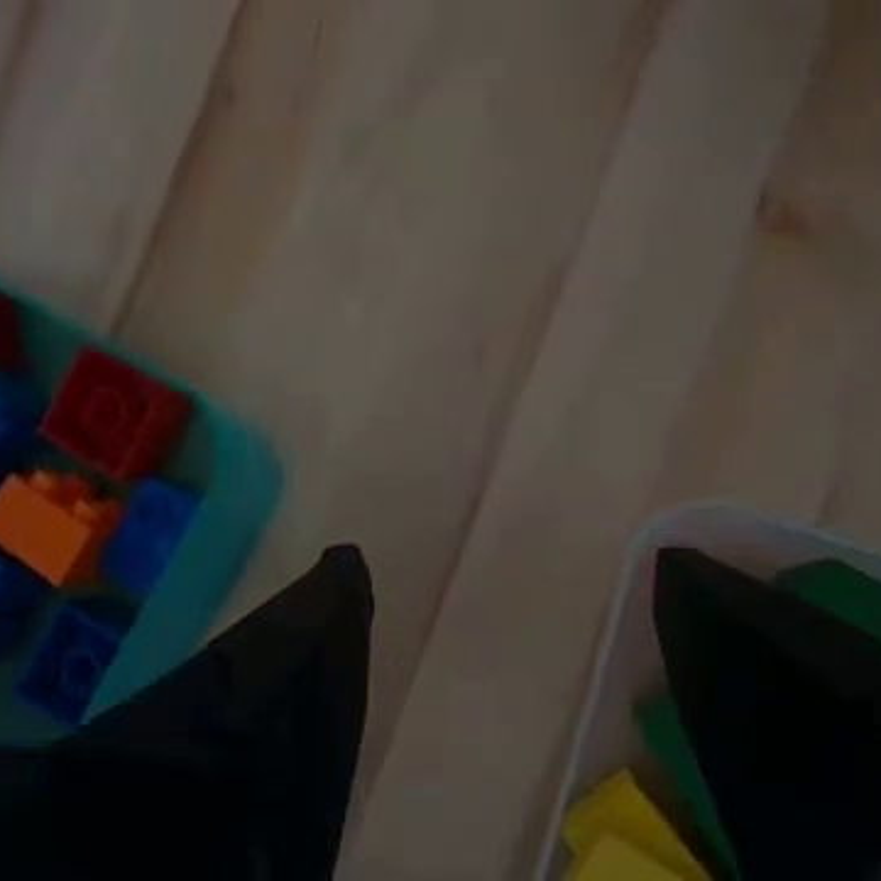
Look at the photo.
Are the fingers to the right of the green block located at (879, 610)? no
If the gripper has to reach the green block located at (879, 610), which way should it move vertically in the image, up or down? down
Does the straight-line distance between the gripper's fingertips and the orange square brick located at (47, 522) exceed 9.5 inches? no
